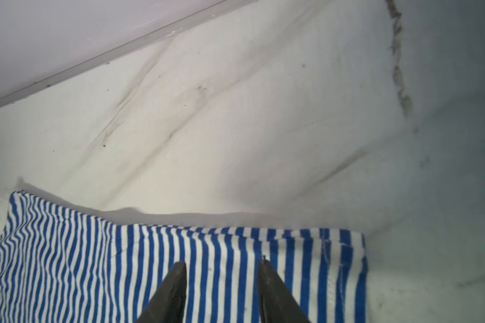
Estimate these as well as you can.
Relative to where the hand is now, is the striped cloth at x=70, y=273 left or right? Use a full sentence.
To center on the striped cloth, the arm must translate left.
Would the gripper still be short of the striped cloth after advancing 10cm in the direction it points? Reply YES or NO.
NO
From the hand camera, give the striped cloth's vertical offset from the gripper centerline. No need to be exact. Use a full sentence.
In the end effector frame, the vertical misalignment between the approach axis and the striped cloth is 8cm down.
